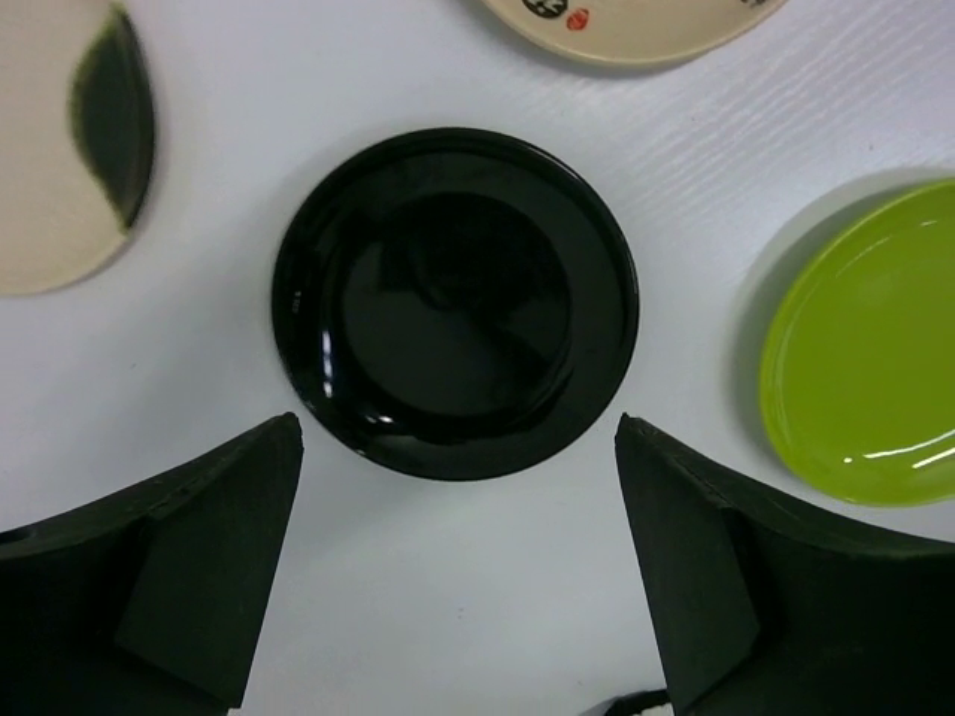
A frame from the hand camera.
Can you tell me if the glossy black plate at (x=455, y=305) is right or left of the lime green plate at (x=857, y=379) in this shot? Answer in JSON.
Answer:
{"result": "left"}
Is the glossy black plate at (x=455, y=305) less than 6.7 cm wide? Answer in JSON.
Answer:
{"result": false}
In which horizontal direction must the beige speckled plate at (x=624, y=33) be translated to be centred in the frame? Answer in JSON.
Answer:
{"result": "left"}
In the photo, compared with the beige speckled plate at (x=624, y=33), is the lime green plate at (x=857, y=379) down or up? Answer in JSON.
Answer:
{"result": "down"}
